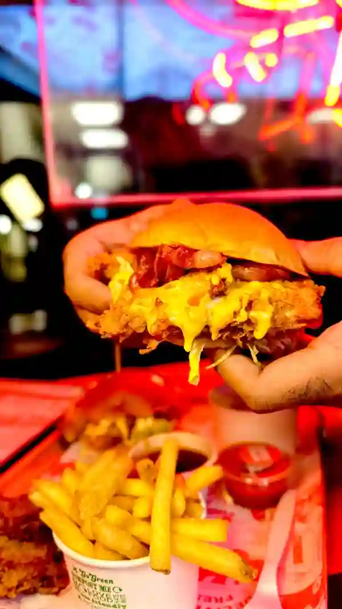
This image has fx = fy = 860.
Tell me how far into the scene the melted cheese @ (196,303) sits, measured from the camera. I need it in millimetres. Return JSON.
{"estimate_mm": 469}
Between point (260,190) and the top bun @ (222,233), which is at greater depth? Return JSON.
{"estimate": "point (260,190)"}
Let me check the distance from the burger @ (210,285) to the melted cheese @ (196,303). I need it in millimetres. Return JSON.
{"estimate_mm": 15}
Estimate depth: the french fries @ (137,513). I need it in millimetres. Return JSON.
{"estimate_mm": 438}
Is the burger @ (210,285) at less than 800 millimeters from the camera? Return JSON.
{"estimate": true}
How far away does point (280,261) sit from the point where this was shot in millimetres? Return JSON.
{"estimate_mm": 494}
